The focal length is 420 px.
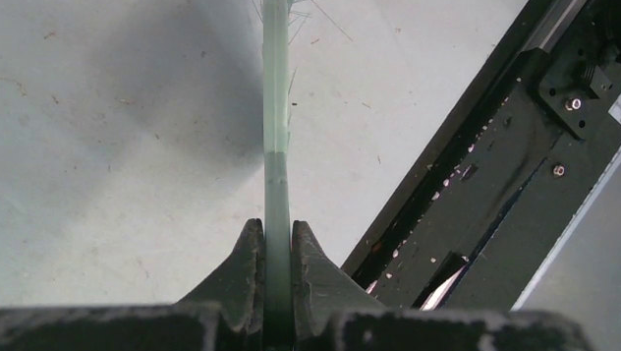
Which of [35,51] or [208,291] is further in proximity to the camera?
[35,51]

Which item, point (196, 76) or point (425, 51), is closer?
point (196, 76)

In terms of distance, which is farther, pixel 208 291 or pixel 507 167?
pixel 507 167

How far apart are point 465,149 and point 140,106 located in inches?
9.41

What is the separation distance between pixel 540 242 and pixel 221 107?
0.924 feet

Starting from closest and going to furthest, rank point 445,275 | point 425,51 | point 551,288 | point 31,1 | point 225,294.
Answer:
1. point 225,294
2. point 31,1
3. point 425,51
4. point 445,275
5. point 551,288

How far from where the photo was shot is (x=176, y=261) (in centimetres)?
27.8

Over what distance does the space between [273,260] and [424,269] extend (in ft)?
0.81

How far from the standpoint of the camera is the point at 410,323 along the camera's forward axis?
0.04 m

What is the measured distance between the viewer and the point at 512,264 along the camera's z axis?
0.35m

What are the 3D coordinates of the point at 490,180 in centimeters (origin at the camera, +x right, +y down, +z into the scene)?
(14.2, 0.4, 34.1)

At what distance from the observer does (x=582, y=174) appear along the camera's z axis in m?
0.36

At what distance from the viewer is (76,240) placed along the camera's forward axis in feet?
0.84

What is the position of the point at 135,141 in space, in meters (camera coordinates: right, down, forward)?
(-0.111, -0.022, 0.262)

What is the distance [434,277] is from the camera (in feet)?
1.10

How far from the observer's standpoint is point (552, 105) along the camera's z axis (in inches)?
13.41

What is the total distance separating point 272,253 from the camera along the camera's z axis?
113mm

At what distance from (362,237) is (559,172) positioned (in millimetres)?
176

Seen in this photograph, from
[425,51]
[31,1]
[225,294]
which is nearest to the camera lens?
[225,294]

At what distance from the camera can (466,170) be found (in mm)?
334

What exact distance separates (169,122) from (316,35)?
115mm

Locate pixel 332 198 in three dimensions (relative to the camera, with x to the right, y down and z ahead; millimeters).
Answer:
(15, 16, 306)

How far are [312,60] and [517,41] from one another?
17.5 centimetres
